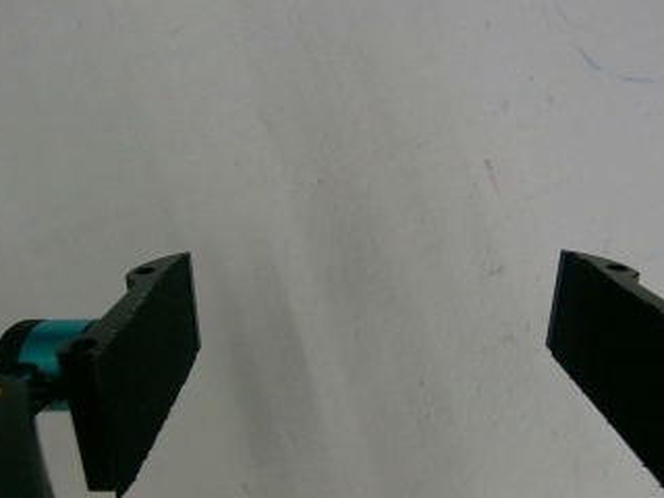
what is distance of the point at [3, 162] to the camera 0.16 meters
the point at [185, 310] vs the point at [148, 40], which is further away The point at [148, 40]
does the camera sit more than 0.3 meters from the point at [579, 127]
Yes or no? No
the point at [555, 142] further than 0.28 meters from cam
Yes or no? No
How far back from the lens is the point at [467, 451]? 0.17 meters
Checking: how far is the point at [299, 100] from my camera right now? 0.18 meters
